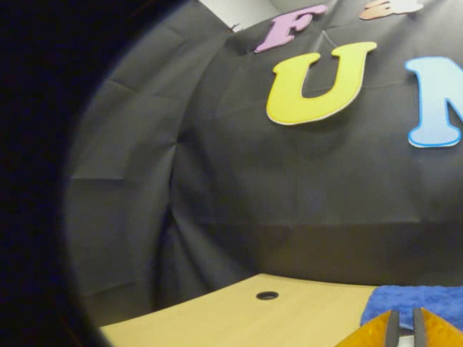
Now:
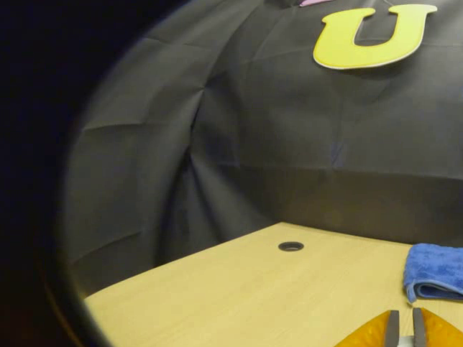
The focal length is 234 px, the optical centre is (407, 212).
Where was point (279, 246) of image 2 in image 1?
[257, 295]
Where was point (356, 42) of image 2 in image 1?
[303, 93]
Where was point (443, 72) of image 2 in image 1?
[385, 114]
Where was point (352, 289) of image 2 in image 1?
[317, 333]
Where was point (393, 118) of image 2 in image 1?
[342, 169]
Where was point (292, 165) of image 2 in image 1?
[261, 220]
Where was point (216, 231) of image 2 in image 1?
[204, 283]
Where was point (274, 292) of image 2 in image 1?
[251, 336]
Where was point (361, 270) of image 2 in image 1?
[327, 315]
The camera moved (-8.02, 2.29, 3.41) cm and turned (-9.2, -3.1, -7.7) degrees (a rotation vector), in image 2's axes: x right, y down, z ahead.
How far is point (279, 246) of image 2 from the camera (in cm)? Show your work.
Same point in image 1: (257, 295)
Lens distortion: too large to triangulate
Depth by eye ≈ 48.5 cm
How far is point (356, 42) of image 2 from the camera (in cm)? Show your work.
Same point in image 1: (303, 93)
Lens distortion: too large to triangulate
Depth by eye ≈ 49.0 cm
